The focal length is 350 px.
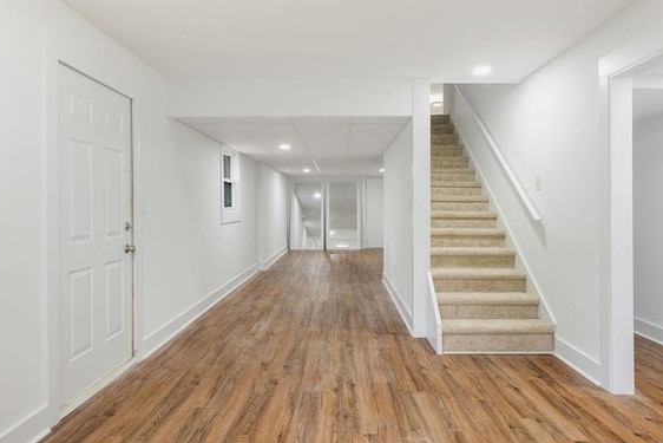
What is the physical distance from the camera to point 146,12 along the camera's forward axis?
2127mm

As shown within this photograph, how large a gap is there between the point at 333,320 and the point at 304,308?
575 mm

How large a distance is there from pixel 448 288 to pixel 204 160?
10.3 ft

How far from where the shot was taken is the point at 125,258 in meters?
2.73

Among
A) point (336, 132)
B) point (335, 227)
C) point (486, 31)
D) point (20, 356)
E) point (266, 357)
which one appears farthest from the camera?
point (335, 227)

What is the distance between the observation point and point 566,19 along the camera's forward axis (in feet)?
7.19

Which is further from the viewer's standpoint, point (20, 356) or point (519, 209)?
point (519, 209)

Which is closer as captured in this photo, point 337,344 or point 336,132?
point 337,344

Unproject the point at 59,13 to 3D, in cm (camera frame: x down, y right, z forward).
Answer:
(-120, -157, 204)

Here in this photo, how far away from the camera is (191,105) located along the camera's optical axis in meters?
3.34

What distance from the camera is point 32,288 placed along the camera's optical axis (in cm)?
189

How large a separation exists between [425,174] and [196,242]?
8.53 ft

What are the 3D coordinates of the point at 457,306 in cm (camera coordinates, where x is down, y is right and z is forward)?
(78, 116, 322)

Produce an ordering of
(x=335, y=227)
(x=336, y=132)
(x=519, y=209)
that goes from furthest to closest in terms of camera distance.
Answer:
1. (x=335, y=227)
2. (x=336, y=132)
3. (x=519, y=209)

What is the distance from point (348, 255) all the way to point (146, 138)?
6380 millimetres

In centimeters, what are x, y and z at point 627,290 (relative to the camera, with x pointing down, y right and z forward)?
(45, 194, 227)

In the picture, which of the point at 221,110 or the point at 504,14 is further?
the point at 221,110

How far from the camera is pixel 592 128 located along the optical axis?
2404mm

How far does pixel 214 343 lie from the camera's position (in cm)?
324

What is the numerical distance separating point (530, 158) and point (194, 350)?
11.5 feet

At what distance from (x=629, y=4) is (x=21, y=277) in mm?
3707

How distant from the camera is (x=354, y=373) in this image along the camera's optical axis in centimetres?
261

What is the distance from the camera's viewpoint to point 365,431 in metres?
1.94
